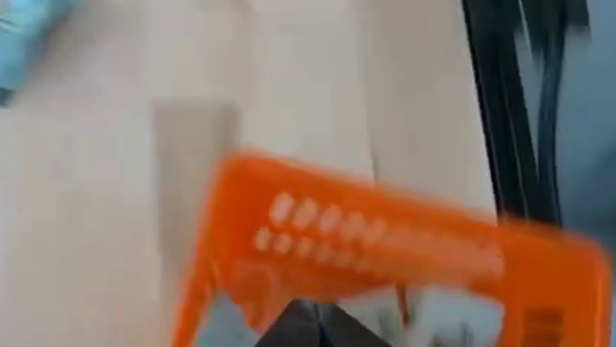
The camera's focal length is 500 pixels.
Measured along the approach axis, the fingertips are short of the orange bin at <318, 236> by 4.7 centimetres.
